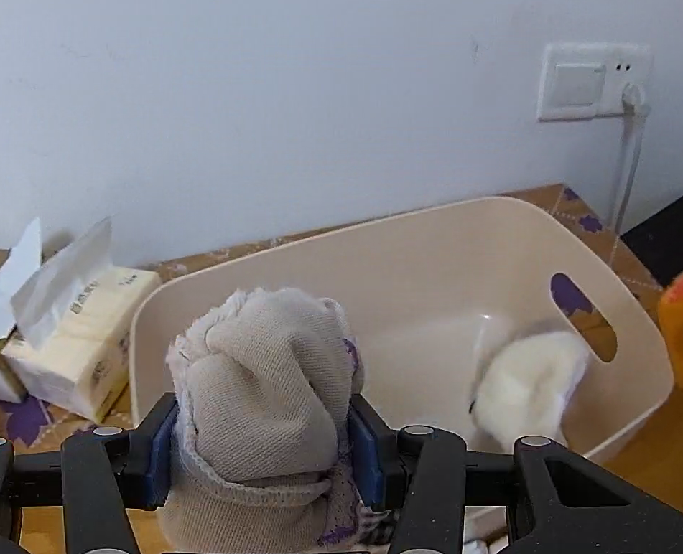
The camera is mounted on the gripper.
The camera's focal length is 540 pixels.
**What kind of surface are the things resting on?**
They are on a table with a brown covering that has a purple leaf or flower pattern.

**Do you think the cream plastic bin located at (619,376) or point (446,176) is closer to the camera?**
The cream plastic bin located at (619,376) is closest.

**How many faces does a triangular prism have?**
Five faces

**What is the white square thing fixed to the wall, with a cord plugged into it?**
A power outlet with a switch

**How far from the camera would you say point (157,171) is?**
About 0.510 m.

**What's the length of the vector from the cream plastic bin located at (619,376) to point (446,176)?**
Around 0.334 m, point to point.

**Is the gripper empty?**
No, it is holding a bundle of fabric.

